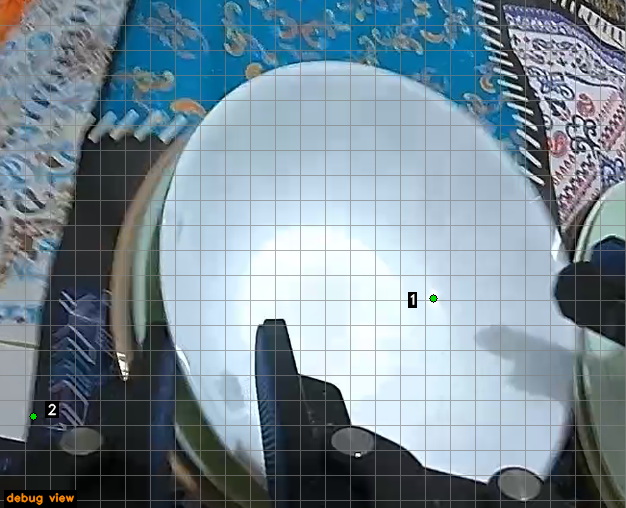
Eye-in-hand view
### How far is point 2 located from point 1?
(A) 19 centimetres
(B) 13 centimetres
B

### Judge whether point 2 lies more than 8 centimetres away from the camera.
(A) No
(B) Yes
B

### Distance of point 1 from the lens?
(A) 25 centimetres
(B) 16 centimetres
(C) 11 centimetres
B

